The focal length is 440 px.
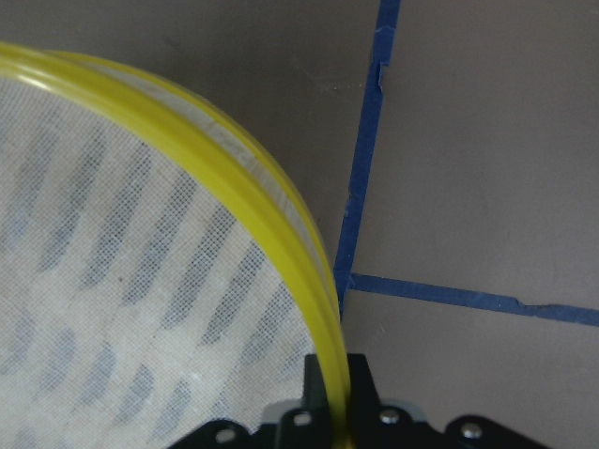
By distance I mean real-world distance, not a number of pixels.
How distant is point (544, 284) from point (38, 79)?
0.26 metres

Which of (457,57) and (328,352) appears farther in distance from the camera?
(457,57)

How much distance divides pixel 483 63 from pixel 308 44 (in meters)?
0.09

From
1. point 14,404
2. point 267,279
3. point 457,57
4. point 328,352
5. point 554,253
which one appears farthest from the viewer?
point 554,253

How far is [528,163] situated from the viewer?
0.768 feet

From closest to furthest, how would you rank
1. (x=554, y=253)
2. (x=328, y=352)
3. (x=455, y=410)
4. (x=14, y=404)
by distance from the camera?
(x=328, y=352), (x=14, y=404), (x=554, y=253), (x=455, y=410)

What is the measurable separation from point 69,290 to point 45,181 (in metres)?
0.04

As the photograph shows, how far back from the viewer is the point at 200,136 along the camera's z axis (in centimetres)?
10.4

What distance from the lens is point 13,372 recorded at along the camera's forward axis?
0.17m

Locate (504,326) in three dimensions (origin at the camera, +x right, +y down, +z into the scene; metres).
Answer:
(0.121, 0.060, 0.258)

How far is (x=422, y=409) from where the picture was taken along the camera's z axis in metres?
0.27

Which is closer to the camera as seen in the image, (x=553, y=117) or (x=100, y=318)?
(x=100, y=318)

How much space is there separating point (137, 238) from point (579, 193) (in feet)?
0.74

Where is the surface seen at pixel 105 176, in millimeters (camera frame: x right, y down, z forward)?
(-65, -16, 146)

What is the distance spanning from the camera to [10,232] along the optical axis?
15.5cm

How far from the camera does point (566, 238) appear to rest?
0.797 feet

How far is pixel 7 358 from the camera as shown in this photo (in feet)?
0.56

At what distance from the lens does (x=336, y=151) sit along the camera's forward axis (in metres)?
0.24

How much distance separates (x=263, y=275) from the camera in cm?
14.9

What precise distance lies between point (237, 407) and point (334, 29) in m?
0.18

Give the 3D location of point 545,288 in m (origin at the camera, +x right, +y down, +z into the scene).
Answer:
(0.142, 0.037, 0.251)

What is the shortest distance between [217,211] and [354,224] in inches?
4.57
